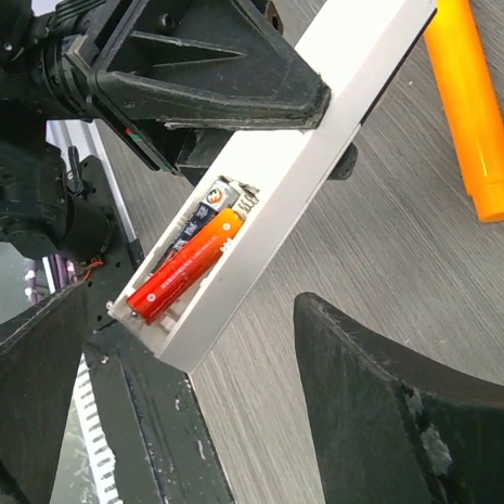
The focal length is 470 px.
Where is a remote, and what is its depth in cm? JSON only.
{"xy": [299, 157], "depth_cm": 14.2}
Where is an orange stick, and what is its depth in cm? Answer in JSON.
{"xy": [475, 103], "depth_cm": 32.2}
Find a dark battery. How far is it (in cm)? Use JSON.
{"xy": [204, 212], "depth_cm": 15.1}
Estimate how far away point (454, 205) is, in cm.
34.1
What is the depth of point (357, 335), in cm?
10.2
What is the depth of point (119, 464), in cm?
42.2
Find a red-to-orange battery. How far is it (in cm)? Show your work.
Position in the image: (185, 263)
Endpoints: (135, 314), (238, 217)
Apparent size = √((238 - 135)² + (314 - 217)²) = 141 px
Real size ≈ 4.2 cm
Depth = focal length · real size / apparent size = 470 · 4.2 / 141 = 14.0 cm
